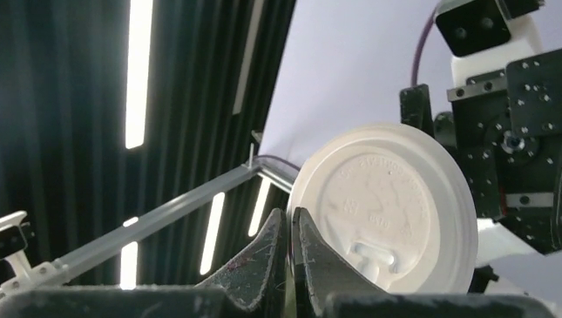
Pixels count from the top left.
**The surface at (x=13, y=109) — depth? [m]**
1.466 meters.

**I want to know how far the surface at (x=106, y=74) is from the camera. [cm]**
176.2 centimeters.

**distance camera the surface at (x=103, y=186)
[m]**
1.973 meters.

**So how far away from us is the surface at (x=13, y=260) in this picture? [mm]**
551 millimeters.

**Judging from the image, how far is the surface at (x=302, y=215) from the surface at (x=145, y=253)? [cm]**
270.1 centimeters.

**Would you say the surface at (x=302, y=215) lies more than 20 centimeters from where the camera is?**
No.

